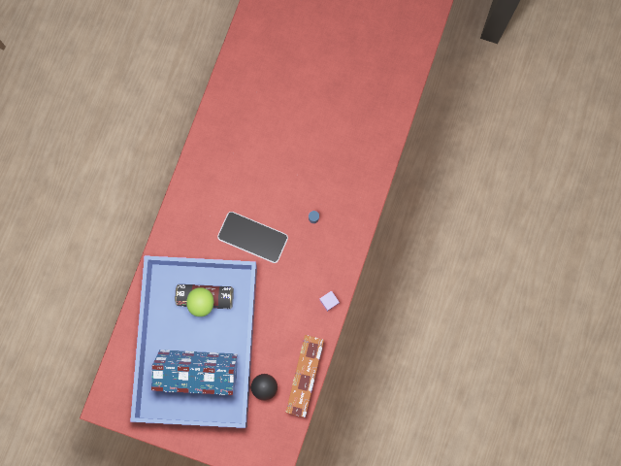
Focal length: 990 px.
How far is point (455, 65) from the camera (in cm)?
320.8
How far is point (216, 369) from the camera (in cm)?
222.0
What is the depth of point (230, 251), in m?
2.393
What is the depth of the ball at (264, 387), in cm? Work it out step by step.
Real size ~ 6.0 cm
Edge pixels: (264, 374), (264, 400)
Apparent size = 400 - 374 = 26 px
Distance = focal length * real size / apparent size = 990 * 6.0 / 26 = 228.5 cm
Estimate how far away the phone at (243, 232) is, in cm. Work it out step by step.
Real size ~ 15.7 cm
Edge pixels: (222, 224), (282, 249)
Apparent size = sqrt((282 - 222)**2 + (249 - 224)**2) = 65 px
Distance = focal length * real size / apparent size = 990 * 15.7 / 65 = 239.1 cm
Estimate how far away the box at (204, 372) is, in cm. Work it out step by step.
Real size ~ 18.7 cm
Edge pixels: (152, 370), (236, 374)
Apparent size = sqrt((236 - 152)**2 + (374 - 370)**2) = 84 px
Distance = focal length * real size / apparent size = 990 * 18.7 / 84 = 220.4 cm
